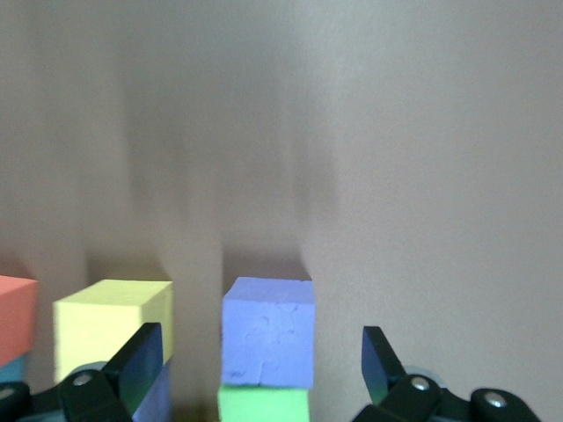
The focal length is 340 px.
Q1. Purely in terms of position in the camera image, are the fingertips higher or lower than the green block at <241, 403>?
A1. Higher

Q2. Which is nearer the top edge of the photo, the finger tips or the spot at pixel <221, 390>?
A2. The finger tips

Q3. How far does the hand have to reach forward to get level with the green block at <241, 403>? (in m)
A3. 0.048 metres

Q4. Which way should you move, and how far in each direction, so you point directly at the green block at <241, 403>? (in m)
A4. Left: 0.017 metres and down: 0.064 metres

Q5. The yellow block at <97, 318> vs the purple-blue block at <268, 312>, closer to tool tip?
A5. The purple-blue block

